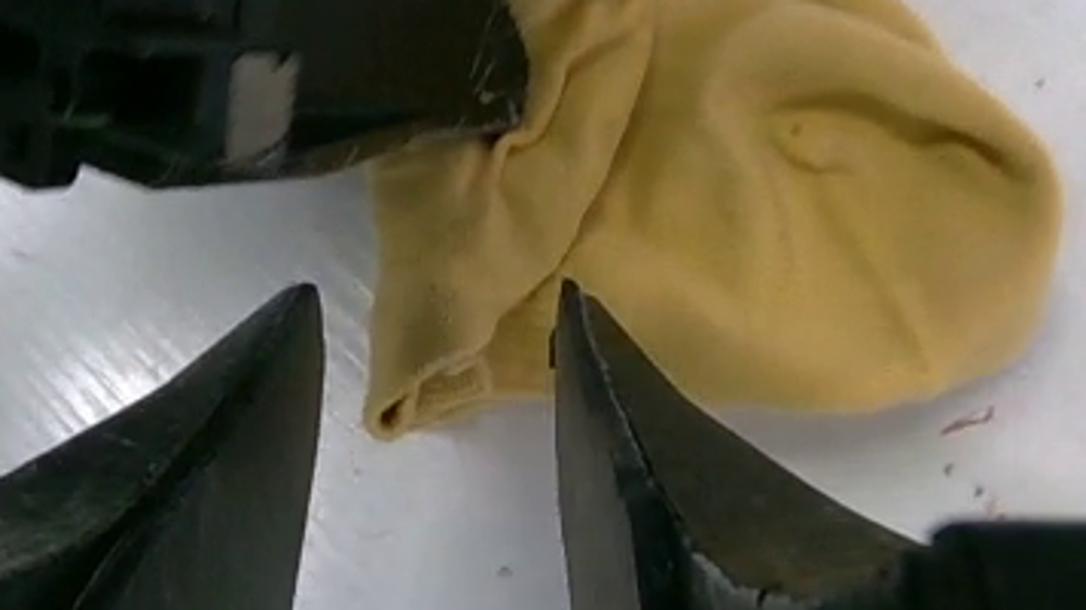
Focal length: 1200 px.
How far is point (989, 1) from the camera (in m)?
0.202
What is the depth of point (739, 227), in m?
0.185
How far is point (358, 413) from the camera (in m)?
0.199
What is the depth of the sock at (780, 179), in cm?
18.4
